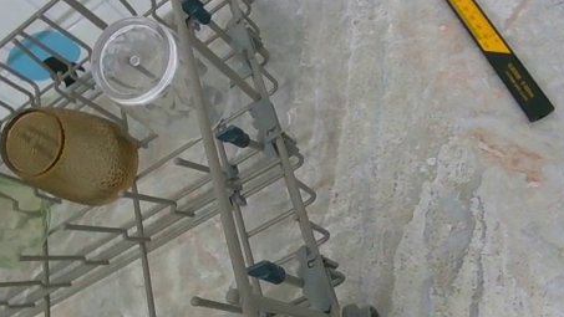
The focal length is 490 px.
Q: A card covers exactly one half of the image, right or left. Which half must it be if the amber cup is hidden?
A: Left.
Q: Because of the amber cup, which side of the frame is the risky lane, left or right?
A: Left.
